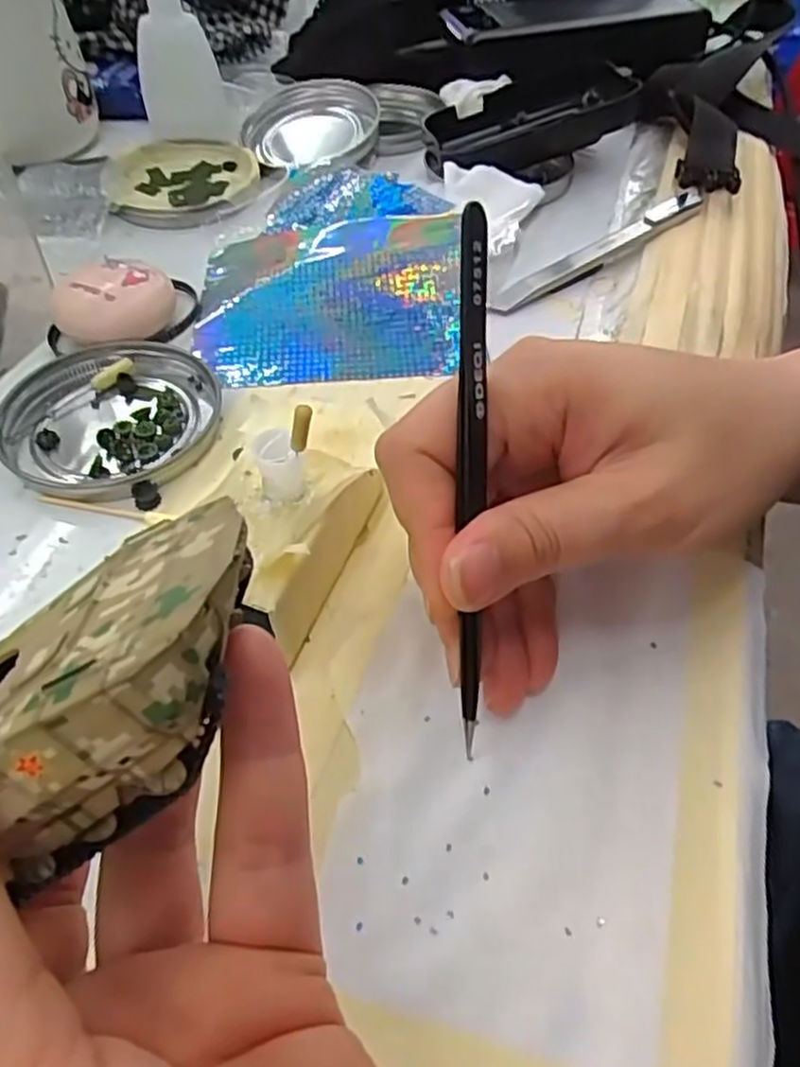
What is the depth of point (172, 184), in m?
0.388
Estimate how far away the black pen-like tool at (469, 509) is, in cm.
18.0
